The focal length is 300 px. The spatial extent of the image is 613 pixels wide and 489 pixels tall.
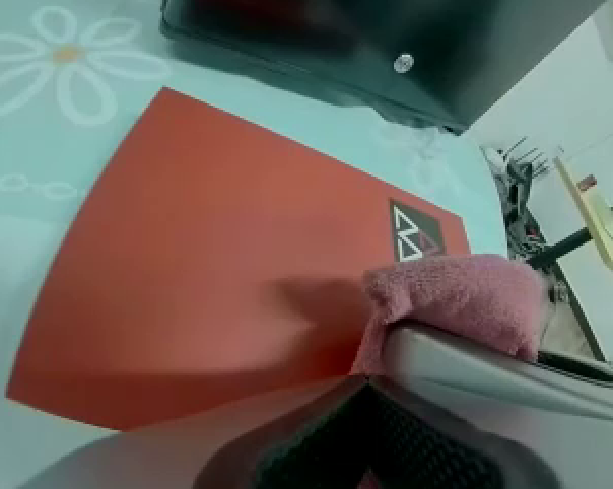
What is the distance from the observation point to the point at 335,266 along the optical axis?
162 mm

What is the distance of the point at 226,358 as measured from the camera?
0.393 feet

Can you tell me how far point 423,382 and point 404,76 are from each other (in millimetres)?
287

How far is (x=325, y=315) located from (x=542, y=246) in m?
2.425

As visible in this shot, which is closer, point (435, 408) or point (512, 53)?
point (435, 408)

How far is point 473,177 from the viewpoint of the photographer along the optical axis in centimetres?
36.3

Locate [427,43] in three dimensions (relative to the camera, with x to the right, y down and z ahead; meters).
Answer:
(0.106, -0.189, 0.235)

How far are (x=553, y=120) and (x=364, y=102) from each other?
1.967 m

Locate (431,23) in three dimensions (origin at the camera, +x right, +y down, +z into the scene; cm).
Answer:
(10.3, -19.7, 21.5)

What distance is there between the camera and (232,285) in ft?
0.441

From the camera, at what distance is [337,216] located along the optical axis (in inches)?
7.02

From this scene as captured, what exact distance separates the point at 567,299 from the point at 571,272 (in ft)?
0.766

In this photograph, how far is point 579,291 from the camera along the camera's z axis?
69.31 inches

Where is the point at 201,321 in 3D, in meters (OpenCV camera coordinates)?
(-0.042, 0.031, 0.122)

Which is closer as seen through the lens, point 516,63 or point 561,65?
point 516,63

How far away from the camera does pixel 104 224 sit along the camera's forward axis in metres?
0.119

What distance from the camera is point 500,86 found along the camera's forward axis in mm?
306

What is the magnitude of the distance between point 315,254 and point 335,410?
0.084 m

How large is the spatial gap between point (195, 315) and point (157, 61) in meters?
0.209

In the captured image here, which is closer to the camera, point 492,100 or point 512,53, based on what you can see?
point 512,53

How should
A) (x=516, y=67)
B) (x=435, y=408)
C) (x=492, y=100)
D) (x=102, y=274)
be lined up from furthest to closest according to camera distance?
(x=492, y=100)
(x=516, y=67)
(x=102, y=274)
(x=435, y=408)

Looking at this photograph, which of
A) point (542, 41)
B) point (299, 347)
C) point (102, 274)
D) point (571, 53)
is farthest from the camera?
point (571, 53)

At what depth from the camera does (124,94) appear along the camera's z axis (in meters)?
0.189
